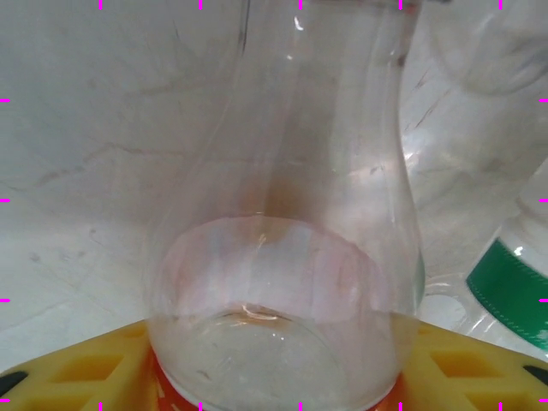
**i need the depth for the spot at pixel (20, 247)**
The depth is 4.5 inches.

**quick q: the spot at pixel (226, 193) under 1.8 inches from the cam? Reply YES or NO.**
NO

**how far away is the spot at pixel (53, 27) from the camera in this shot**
Its depth is about 3.2 inches.

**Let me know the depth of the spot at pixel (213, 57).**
That's 3.4 inches.

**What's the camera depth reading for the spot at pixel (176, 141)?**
Looks like 3.9 inches.

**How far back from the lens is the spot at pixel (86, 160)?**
Maybe 3.9 inches.

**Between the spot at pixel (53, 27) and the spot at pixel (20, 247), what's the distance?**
Roughly 2.9 inches.

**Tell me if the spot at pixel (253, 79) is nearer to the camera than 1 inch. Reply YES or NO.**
NO

